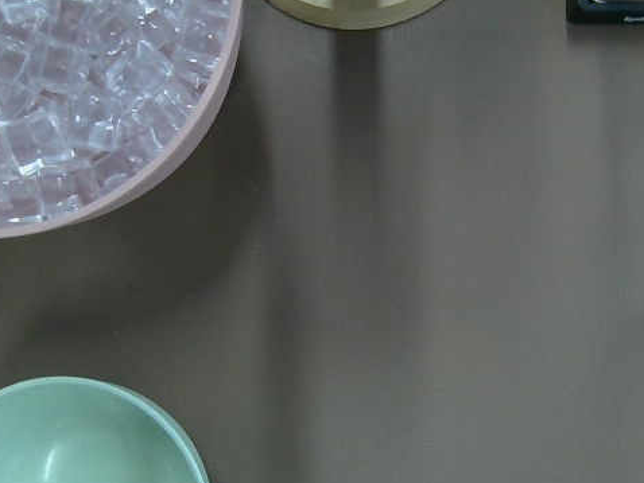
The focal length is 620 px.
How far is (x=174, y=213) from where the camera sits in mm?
337

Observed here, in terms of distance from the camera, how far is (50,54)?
0.298 meters

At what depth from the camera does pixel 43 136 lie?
10.99 inches

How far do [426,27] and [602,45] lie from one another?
9.3 centimetres

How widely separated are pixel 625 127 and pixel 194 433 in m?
0.279

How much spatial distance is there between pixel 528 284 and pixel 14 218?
0.812 ft

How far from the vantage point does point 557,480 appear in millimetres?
317

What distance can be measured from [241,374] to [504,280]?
0.483ft

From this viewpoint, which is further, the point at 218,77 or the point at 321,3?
the point at 321,3

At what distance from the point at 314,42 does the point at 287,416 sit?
200 mm

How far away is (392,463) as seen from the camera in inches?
12.66

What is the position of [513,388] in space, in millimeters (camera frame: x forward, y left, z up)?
(321, -100, -77)

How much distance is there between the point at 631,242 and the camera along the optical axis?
323 millimetres

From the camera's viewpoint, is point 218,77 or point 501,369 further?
point 501,369

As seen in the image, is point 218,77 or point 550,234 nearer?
point 218,77

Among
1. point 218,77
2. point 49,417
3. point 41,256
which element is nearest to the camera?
point 218,77

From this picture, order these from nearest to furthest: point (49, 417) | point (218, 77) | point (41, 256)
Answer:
point (218, 77), point (49, 417), point (41, 256)

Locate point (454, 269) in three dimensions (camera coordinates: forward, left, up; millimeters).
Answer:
(327, -70, -15)

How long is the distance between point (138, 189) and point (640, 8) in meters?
0.266

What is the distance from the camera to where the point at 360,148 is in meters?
0.332

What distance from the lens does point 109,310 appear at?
13.21 inches

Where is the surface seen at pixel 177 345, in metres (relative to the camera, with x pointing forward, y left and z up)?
(0.332, 0.078, -0.056)

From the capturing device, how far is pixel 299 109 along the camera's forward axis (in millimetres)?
335
